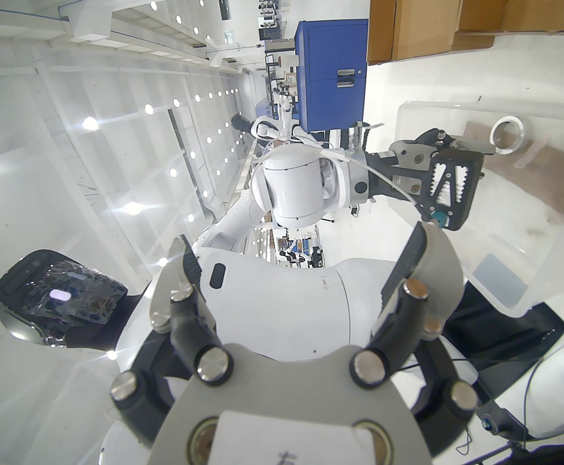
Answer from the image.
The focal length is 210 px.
Operator: Tell which is farther away: the point at (517,153) or the point at (94,394).
Robot: the point at (94,394)
Operator: What's the camera depth reading for the point at (188,216), in feet? Round it.
Robot: 18 feet
Operator: Check whether the distance from the camera to the point at (116,127) exceeds 5.7 feet. Return a boolean.
Robot: true
Operator: Calculate the distance from the point at (94,394) to the point at (138,97). Answer in feet. Round it.
Robot: 18 feet
Operator: how much deeper in the frame is the point at (138,97) than the point at (258,308)
Answer in feet. Round it.
Robot: 12 feet
Operator: what's the real distance the point at (188,216) to the point at (258,308)
Answer in feet. Round it.
Robot: 19 feet
Operator: In three-dimensional space, how far apart are the point at (116,127) and the point at (126,251), in feet? Round it.
Robot: 8 feet
